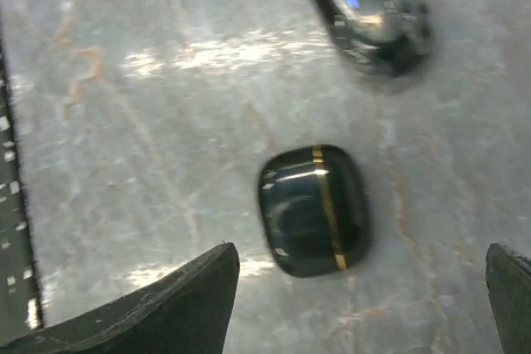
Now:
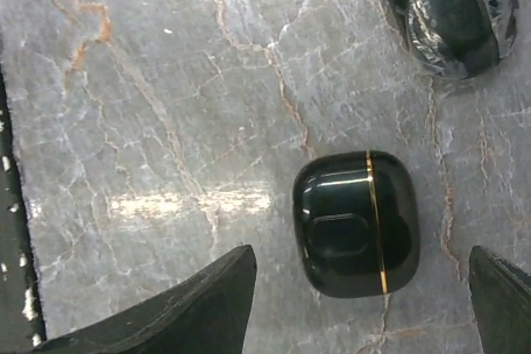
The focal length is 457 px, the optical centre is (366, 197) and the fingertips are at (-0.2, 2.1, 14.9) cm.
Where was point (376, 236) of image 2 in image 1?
[330, 219]
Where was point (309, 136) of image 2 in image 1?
[270, 141]
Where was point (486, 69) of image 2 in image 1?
[411, 67]
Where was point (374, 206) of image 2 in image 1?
[326, 192]
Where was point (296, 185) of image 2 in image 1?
[259, 180]
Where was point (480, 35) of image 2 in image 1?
[398, 37]
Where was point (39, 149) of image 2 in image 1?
[42, 173]
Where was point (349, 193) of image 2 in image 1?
[304, 183]
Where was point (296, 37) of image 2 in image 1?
[253, 60]
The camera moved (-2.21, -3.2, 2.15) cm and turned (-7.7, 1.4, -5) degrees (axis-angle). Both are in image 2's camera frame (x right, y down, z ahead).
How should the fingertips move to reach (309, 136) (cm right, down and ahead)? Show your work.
Same point in image 1: (270, 141)
Lens distortion: small
Without the rotation = (270, 141) rotated by (7.7, -1.4, 5) degrees = (264, 68)
Parallax in y = 68 - 136 = -68 px
Pixels from centre = 68 - 197 = -129 px
Depth = (focal length * move down - pixels from centre * move ahead) / parallax = (457 * (-3.2) - (-129) * 2.15) / (-68) = (-1462.4 - (-277.35)) / (-68) = -1185.05 / (-68) = 17.4 cm
Right of the camera = (x - centre x) * depth / focal length = (309 - 366) * 17.4 / 457 = -2.2 cm
Down from the camera = (y - centre y) * depth / focal length = (136 - 197) * 17.4 / 457 = -2.3 cm
Offset = (right, down, depth) - fingertips = (-2.2, -2.3, 17.4) - (-0.2, 2.1, 14.9) = (-2.0, -4.4, 2.5) cm
Would closing now pinch that exact spot? no
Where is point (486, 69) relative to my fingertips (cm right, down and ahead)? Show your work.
Same point in image 1: (411, 67)
Lens distortion: small
Without the rotation = (411, 67) rotated by (7.7, -1.4, 5) degrees = (416, 2)
Parallax in x = 416 - 486 = -70 px
Pixels from centre = 416 - 366 = 50 px
Depth = (focal length * move right - pixels from centre * move ahead) / parallax = (457 * (-2.21) - 50 * 2.15) / (-70) = (-1009.97 - 107.5) / (-70) = -1117.47 / (-70) = 16.0 cm
Right of the camera = (x - centre x) * depth / focal length = (486 - 366) * 16.0 / 457 = 4.2 cm
Down from the camera = (y - centre y) * depth / focal length = (69 - 197) * 16.0 / 457 = -4.5 cm
Offset = (right, down, depth) - fingertips = (4.2, -4.5, 16.0) - (-0.2, 2.1, 14.9) = (4.4, -6.6, 1.1) cm
Would closing now pinch that exact spot? no
